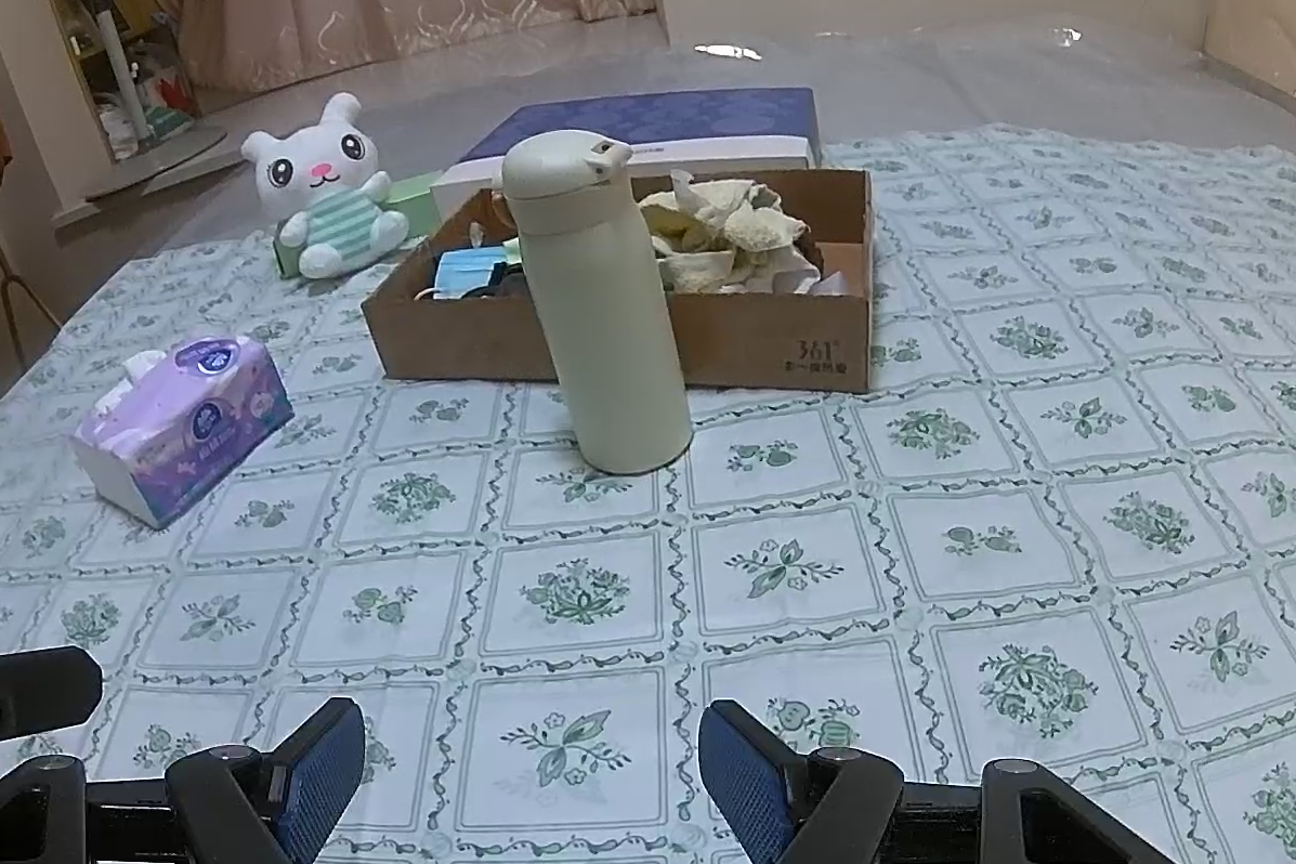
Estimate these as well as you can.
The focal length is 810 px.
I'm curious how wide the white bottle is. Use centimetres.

6.5

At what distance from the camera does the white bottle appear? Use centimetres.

37.9

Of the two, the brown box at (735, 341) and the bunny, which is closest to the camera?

brown box

